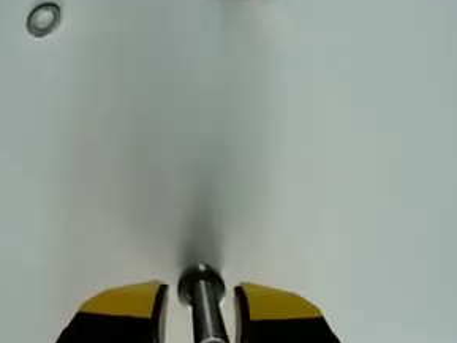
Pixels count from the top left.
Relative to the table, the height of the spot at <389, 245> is 0 mm.
